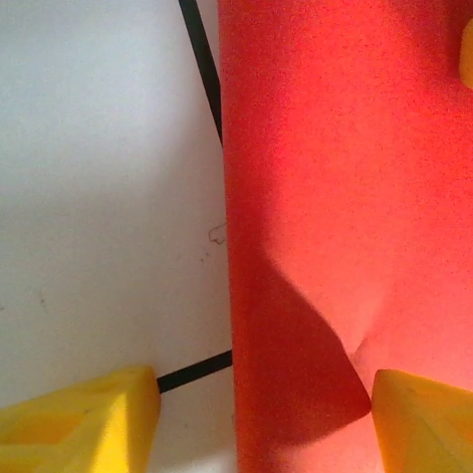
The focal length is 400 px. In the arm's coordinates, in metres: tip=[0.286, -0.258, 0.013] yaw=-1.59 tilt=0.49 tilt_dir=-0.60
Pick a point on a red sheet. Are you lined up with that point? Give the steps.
Red sheet: at (373, 171)
Where the gripper would land: (262, 388)
Offset right in the image ≈ 0.029 m
Offset up in the image ≈ 0.052 m
Image right, in the arm's axes = (cos(yaw), sin(yaw)) = (cos(-1.59), sin(-1.59)) = (-0.019, -1.000)
Image up, in the arm's axes = (-sin(yaw), cos(yaw)) = (1.000, -0.019)
Move = offset right × image right + offset up × image up = 0.029 × (-0.019, -1.000) + 0.052 × (1.000, -0.019) = (0.051, -0.030) m
Goal = tip + move = (0.286, -0.258) + (0.051, -0.030) = (0.337, -0.288) m
Distance to move = √(0.051² + (-0.030)²) = 0.059 m
Lined up (within 0.02 m)? 0.059 ≥ 0.02, so no
